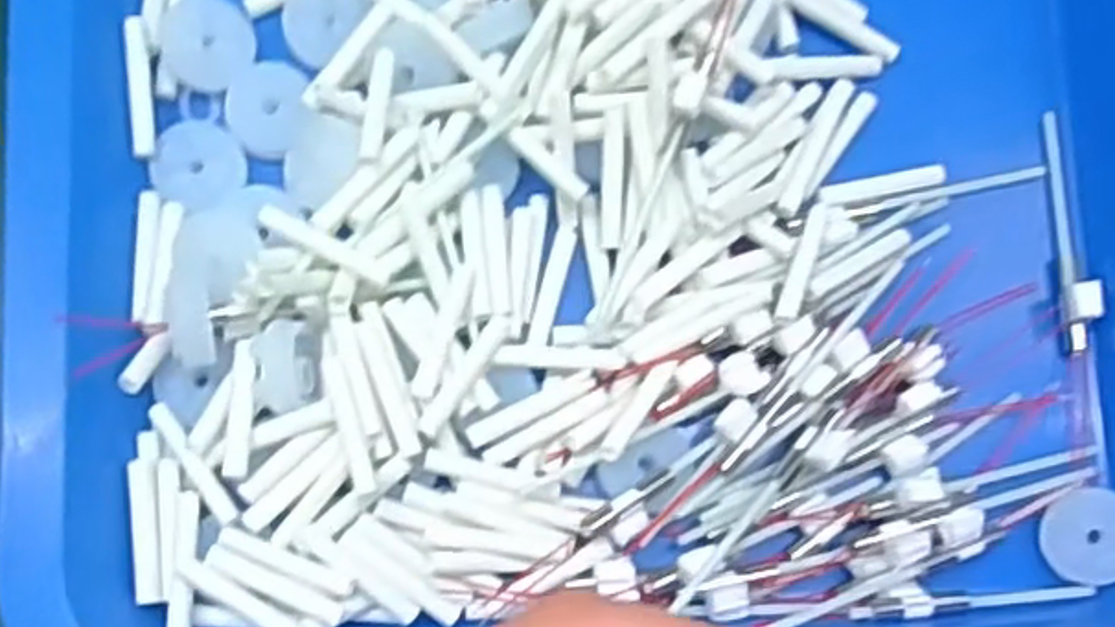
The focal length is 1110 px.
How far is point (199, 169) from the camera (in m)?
0.248
